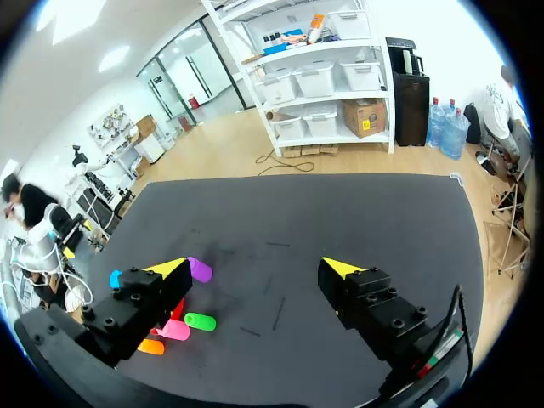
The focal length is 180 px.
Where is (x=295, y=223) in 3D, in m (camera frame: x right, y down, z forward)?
(0.064, 0.048, 0.330)

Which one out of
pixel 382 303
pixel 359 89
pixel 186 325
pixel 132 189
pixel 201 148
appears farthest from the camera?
pixel 132 189

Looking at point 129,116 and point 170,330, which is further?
point 129,116

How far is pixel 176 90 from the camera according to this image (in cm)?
336.2

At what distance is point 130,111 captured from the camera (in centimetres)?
290.2

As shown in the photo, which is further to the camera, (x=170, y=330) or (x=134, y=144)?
(x=134, y=144)

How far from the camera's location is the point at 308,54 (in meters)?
1.203

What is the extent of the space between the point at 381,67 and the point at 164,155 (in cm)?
399.2

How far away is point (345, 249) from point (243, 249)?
186 mm

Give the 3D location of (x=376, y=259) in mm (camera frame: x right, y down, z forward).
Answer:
(179, 95, 224)

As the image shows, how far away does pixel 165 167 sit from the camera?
2.971 m

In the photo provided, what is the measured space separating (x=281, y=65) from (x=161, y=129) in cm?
350.1

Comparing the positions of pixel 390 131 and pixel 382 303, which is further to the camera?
pixel 390 131

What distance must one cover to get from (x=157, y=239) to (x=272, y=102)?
1309 millimetres

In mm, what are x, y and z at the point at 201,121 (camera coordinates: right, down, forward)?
(-1486, -1915, 3982)

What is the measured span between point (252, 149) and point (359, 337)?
2118 mm

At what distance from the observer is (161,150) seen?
11.533ft

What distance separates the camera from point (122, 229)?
1.956 ft

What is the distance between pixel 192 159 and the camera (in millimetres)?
2624

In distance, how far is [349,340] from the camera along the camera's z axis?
6.44 inches

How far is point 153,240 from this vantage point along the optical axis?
0.457 m

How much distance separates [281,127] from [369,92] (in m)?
0.832

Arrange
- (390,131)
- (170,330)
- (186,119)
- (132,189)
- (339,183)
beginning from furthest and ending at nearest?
(186,119)
(132,189)
(390,131)
(339,183)
(170,330)
